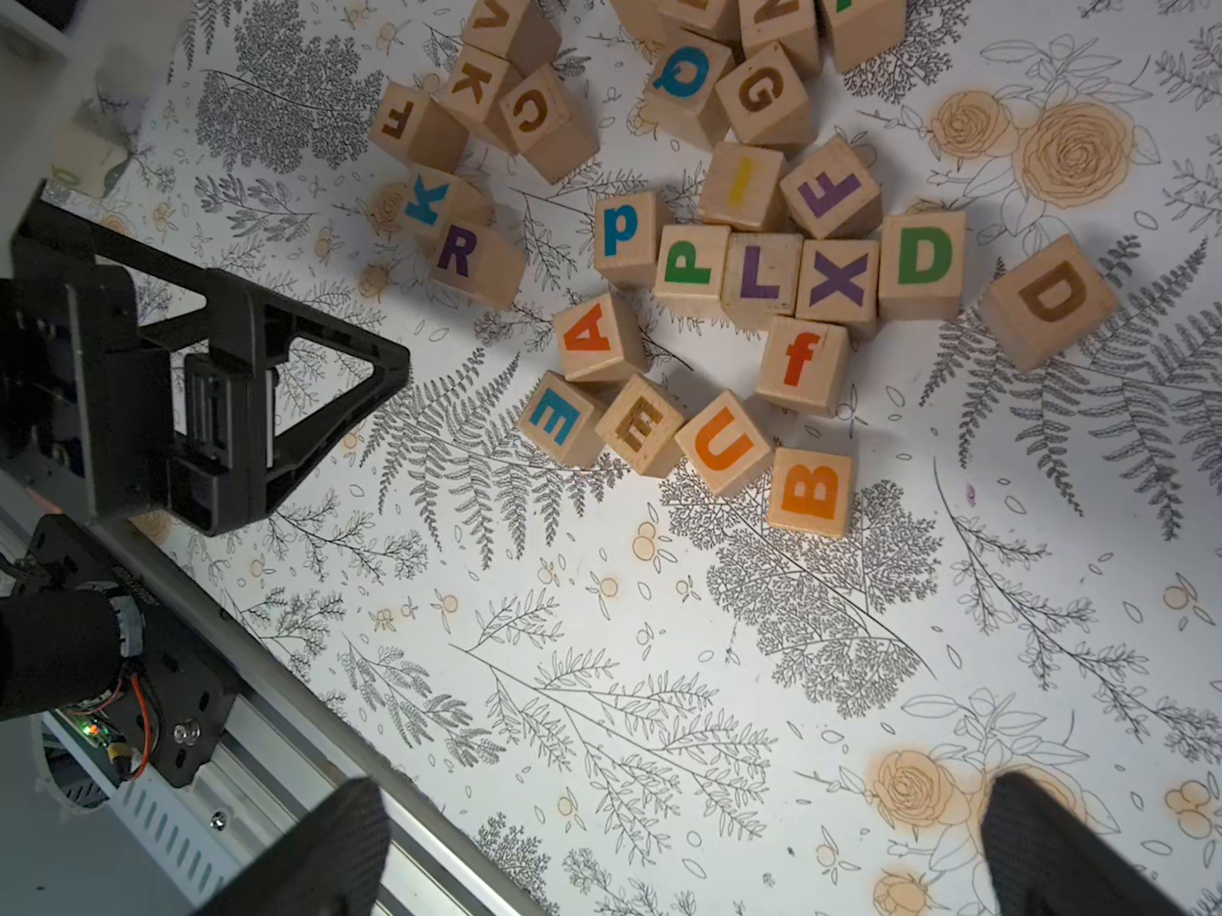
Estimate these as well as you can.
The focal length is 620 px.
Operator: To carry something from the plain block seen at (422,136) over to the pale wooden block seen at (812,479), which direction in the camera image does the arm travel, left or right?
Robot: Right
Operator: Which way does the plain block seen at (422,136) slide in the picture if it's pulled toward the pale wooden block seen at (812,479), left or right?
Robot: Right
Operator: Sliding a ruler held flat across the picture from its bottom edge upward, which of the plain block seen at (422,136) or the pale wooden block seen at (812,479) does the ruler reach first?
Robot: The pale wooden block
